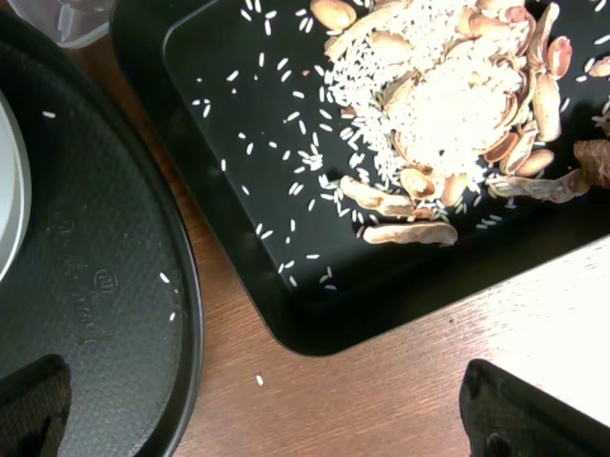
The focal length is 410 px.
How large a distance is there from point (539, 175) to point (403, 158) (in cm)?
6.9

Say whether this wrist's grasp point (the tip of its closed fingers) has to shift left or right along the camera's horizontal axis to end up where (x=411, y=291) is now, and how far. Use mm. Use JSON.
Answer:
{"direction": "right", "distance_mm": 64}

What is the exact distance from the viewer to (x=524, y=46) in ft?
0.664

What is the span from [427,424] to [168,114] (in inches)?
9.16

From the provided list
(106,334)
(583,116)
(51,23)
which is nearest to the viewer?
(51,23)

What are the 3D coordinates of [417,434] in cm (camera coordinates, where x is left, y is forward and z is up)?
(-6.8, 26.0, -12.6)

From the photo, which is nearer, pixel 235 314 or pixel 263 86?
pixel 263 86

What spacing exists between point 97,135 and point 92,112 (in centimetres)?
1.2

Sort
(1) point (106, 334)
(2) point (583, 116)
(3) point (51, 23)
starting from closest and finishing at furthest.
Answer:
(3) point (51, 23)
(2) point (583, 116)
(1) point (106, 334)

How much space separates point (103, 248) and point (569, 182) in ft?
0.814

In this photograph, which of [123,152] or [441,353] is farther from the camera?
[441,353]

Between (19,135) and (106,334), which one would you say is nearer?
(19,135)

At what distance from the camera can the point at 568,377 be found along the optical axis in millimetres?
251

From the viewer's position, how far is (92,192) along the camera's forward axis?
21.7 centimetres

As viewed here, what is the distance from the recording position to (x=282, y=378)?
0.821ft

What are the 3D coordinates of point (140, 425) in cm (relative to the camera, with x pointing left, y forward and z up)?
(10.5, 25.2, -12.6)

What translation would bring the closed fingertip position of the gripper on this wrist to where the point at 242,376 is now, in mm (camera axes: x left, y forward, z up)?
(29, 155, -56)

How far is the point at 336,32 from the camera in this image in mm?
203

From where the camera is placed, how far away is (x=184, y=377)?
238 mm

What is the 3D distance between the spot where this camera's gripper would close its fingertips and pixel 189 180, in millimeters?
118

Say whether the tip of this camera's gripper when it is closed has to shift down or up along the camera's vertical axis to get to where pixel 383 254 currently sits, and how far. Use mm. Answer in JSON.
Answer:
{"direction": "up", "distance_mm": 21}

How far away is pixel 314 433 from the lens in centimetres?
25.9

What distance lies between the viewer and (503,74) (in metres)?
0.203

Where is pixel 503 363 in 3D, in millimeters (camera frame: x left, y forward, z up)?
(-114, 249, -78)

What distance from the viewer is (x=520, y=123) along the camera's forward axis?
0.211 metres

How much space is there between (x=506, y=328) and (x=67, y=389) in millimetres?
229

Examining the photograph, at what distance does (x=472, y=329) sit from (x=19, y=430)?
228 millimetres
